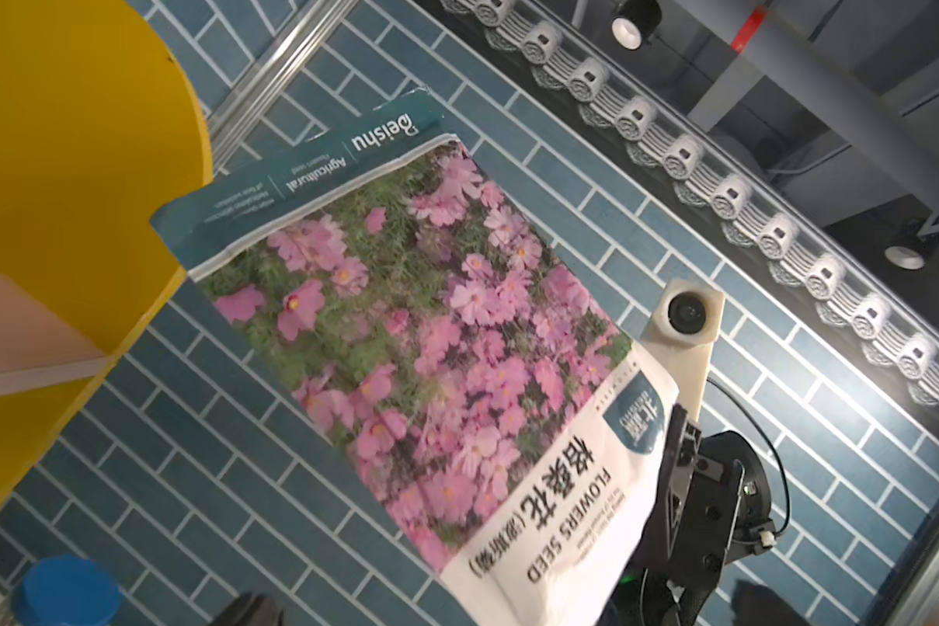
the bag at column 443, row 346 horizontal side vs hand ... Left.
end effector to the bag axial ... 7.1 centimeters.
